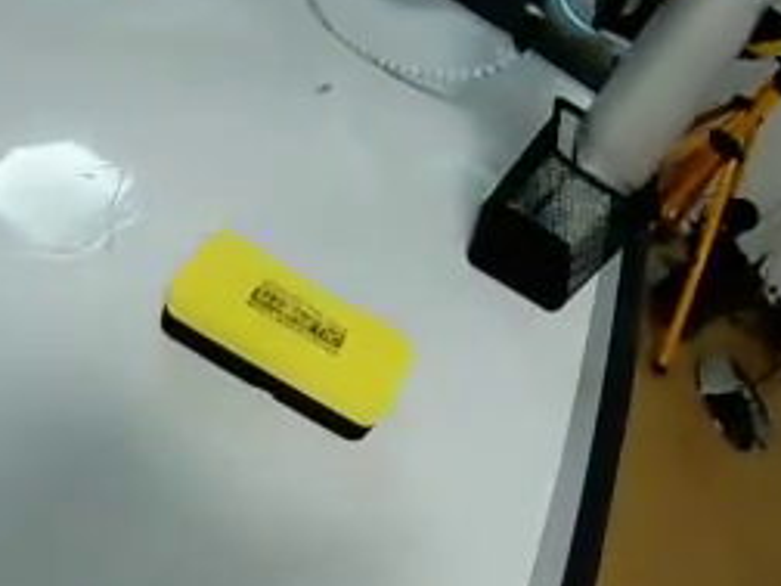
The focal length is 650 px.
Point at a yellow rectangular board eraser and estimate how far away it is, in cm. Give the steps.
Pixel: (333, 361)
Edge pixels: (179, 271), (396, 398)
Span in pixels = √((396 - 179)² + (398 - 271)²) = 251 px
True span ≈ 11.0 cm
Distance = focal length · true span / span in pixels = 650 · 11.0 / 251 = 28.5 cm
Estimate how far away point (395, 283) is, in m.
0.362
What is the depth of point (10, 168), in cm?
29.0
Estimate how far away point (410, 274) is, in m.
0.372
